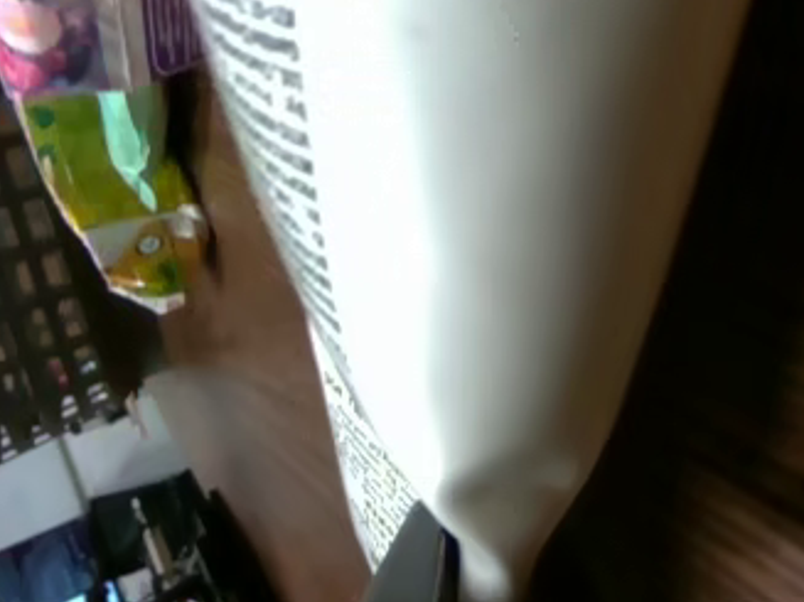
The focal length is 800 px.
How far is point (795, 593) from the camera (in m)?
0.07
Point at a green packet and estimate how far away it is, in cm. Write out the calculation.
Location: (116, 187)
Endpoints: (64, 216), (183, 177)
Apparent size = sqrt((183 - 64)^2 + (216 - 177)^2) = 125 px
Physical size: about 4.6 cm
Depth = focal length * physical size / apparent size = 800 * 4.6 / 125 = 29.4 cm
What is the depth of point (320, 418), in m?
0.26
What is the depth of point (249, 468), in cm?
39.9
